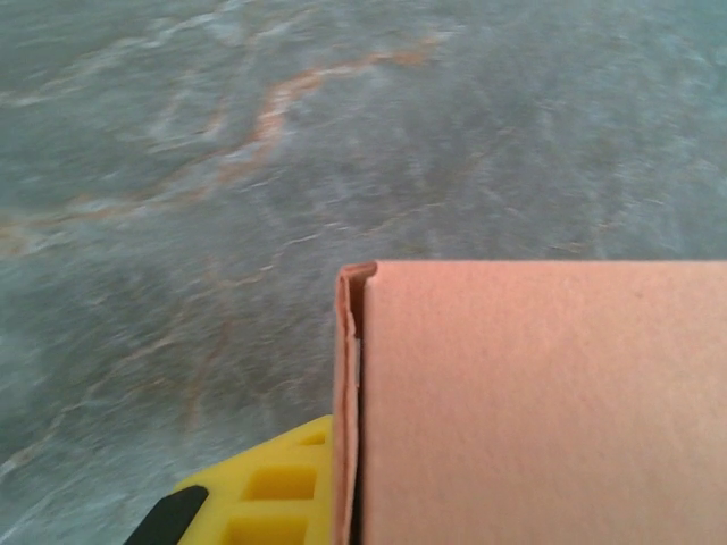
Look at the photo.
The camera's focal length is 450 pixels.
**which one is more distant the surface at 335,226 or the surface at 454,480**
the surface at 335,226

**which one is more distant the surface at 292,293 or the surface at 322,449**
the surface at 292,293

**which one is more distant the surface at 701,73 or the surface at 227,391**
the surface at 701,73

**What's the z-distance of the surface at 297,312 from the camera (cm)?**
13.3 cm

